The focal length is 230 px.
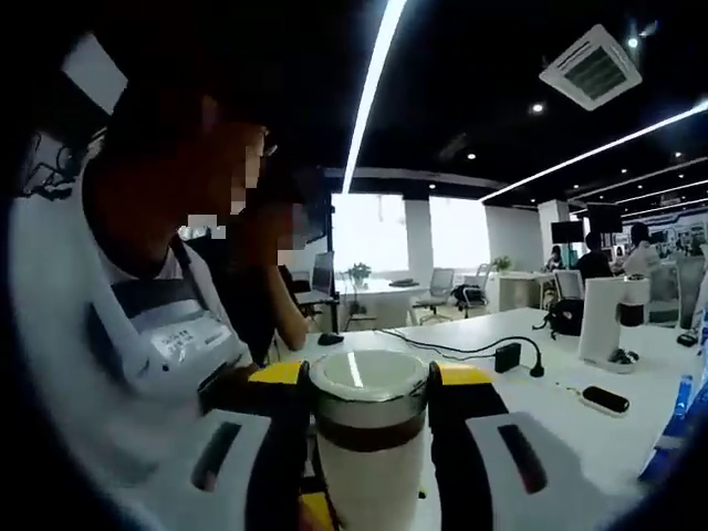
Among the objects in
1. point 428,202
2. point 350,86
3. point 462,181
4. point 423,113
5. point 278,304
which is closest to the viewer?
point 278,304

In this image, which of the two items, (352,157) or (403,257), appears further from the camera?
(403,257)

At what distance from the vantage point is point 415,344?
739mm

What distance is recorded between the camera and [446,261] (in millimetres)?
5244

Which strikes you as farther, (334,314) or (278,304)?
(334,314)

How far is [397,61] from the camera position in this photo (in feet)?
5.734

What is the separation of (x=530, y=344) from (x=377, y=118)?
3228 mm

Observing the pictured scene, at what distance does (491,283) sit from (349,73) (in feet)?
12.082

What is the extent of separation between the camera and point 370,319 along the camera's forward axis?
321.2 cm

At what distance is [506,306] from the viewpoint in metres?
3.326

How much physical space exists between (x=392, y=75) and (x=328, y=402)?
285.6cm

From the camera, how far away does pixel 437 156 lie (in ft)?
12.679

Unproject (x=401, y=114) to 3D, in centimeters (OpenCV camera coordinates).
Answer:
(46.2, -199.4, 273.5)

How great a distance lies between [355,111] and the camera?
2.598 m

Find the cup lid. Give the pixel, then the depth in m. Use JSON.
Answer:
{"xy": [368, 378], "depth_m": 0.091}

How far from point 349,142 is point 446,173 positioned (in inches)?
88.68

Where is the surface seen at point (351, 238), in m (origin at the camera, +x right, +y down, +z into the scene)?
(-0.337, -0.453, 4.908)

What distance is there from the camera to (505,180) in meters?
4.506
